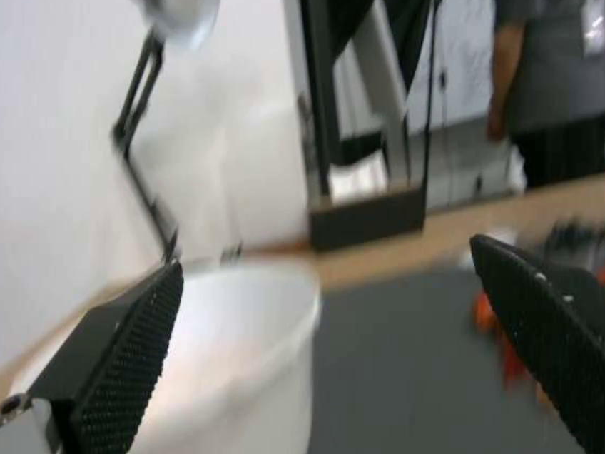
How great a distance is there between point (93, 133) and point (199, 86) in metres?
0.257

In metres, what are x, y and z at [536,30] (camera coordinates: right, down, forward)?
(0.740, -0.466, 1.104)

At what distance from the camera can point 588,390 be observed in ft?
0.245

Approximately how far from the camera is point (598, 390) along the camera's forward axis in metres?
0.072

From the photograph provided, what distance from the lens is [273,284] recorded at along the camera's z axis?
1.253ft

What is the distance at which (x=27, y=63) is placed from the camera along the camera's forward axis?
74.0 centimetres

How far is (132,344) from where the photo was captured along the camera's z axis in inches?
3.38

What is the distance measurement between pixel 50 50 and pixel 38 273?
39.2cm

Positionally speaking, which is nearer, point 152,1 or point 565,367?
point 565,367

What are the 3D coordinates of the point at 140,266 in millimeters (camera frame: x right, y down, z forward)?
(-388, 71, 820)

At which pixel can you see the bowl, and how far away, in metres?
(239, 353), 0.383 metres

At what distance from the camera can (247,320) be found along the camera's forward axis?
1.279 feet

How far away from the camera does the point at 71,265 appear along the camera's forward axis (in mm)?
817

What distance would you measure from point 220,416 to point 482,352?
0.274 m

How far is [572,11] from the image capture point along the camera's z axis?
1069mm

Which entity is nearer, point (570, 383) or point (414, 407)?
point (570, 383)

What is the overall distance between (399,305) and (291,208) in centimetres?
36.4
